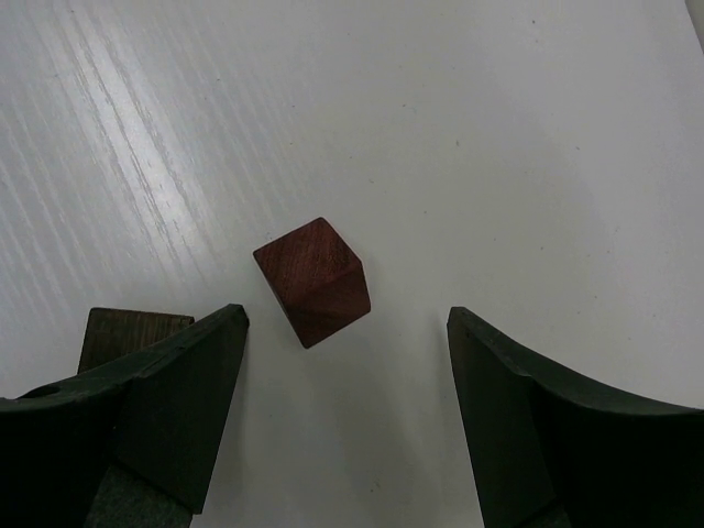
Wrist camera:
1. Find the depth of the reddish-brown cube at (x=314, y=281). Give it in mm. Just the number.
147
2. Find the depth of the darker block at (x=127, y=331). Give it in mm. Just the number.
128
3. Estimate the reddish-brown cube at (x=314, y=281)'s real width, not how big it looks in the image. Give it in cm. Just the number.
3
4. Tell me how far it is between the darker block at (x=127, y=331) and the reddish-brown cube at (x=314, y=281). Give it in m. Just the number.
0.06
